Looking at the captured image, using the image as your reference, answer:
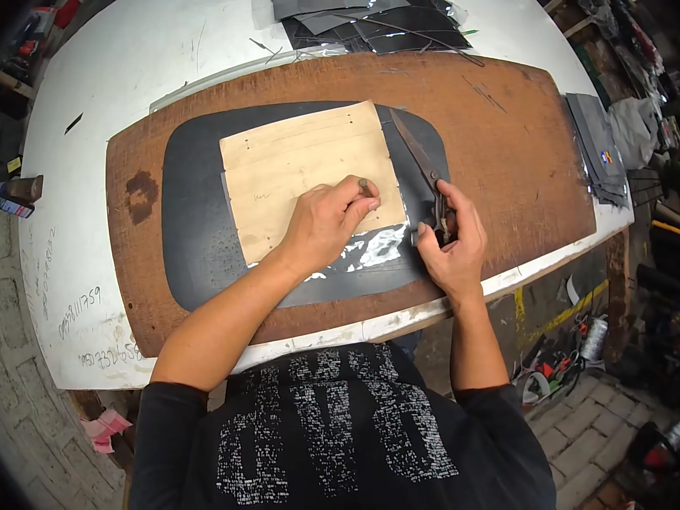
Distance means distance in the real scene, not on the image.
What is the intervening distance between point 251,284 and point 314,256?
7.7 cm

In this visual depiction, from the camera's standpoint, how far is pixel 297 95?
0.322 meters

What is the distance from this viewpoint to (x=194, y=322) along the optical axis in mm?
260

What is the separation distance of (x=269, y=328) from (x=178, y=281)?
0.484ft

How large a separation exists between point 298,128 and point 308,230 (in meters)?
0.153

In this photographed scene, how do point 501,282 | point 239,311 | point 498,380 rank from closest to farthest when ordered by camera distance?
point 239,311, point 498,380, point 501,282

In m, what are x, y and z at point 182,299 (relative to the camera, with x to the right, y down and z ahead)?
(-0.224, 0.061, 0.319)

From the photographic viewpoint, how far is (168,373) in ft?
0.766

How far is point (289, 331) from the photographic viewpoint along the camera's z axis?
34.0 cm

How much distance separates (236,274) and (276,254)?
82mm

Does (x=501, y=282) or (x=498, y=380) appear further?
(x=501, y=282)

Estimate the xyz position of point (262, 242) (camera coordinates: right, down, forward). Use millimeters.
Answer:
(-99, -16, 325)

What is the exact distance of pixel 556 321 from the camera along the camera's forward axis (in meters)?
1.221

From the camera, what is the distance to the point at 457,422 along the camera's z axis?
0.211 metres

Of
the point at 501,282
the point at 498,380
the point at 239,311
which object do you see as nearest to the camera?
the point at 239,311

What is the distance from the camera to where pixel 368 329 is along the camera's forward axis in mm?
366

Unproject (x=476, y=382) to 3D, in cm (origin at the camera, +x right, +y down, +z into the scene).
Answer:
(19.5, 18.3, 30.7)

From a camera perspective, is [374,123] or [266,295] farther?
[374,123]

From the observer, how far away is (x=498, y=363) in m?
0.306

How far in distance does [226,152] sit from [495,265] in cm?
42.2

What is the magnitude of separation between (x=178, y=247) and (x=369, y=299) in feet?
0.910

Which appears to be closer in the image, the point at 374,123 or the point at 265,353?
the point at 374,123

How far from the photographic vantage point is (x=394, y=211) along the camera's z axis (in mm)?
331
